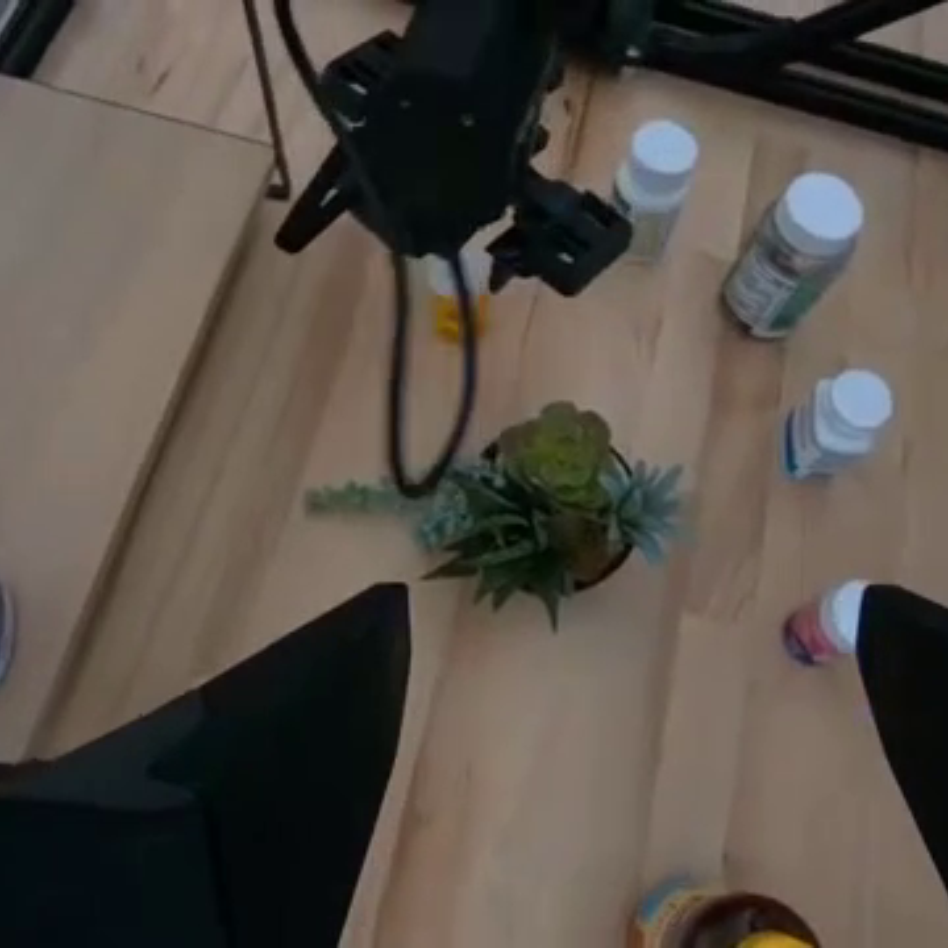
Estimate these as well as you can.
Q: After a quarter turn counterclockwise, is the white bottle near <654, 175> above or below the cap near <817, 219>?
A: below
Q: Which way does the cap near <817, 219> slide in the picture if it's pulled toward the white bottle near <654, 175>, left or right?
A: left
